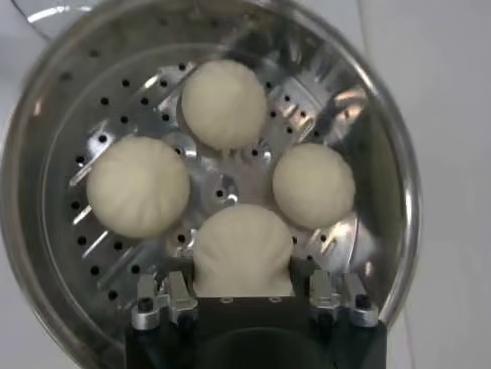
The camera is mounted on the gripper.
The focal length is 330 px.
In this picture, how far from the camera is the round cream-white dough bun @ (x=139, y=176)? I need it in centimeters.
22.8 cm

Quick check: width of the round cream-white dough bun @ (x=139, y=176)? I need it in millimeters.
72 mm

